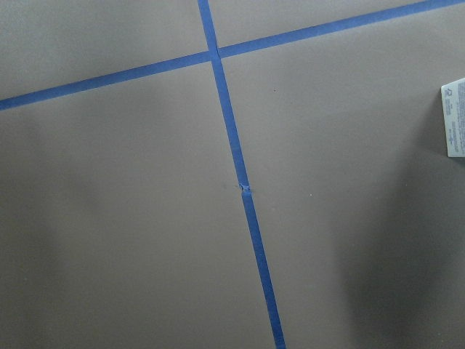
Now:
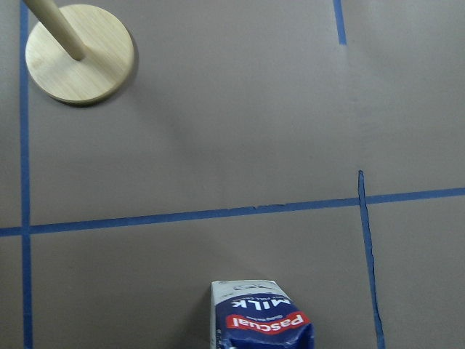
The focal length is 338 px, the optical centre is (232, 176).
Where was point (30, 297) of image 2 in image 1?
[235, 129]
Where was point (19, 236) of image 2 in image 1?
[209, 62]
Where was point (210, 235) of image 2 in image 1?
[431, 31]
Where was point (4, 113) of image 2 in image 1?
out of view
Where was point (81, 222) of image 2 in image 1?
[277, 36]
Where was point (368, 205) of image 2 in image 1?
out of view
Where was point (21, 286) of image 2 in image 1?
[222, 119]
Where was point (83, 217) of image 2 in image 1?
[277, 29]
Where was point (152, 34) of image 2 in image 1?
out of view
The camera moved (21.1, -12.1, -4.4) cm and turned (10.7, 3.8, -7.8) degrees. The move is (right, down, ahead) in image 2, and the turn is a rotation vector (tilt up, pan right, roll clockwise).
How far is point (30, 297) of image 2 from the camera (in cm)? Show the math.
Same point in image 1: (235, 129)
Lens distortion: small
Corrected for the turn = (235, 129) rotated by (-10.7, -3.8, 7.8) degrees = (215, 192)
Parallax in x = 215 − 30 = 185 px
Pixels from centre = 215 − 232 = -17 px
Depth = (focal length × move right − pixels from centre × move ahead) / parallax = (338 × 21.1 − (-17) × (-4.4)) / 185 = (7131.8 − 74.8) / 185 = 7057 / 185 = 38.1 cm
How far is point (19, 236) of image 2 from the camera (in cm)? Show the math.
Same point in image 1: (209, 62)
Lens distortion: small
Corrected for the turn = (209, 62) rotated by (-10.7, -3.8, 7.8) degrees = (199, 125)
Parallax in x = 199 − 19 = 180 px
Pixels from centre = 199 − 232 = -33 px
Depth = (focal length × move right − pixels from centre × move ahead) / parallax = (338 × 21.1 − (-33) × (-4.4)) / 180 = (7131.8 − 145.2) / 180 = 6986.6 / 180 = 38.8 cm
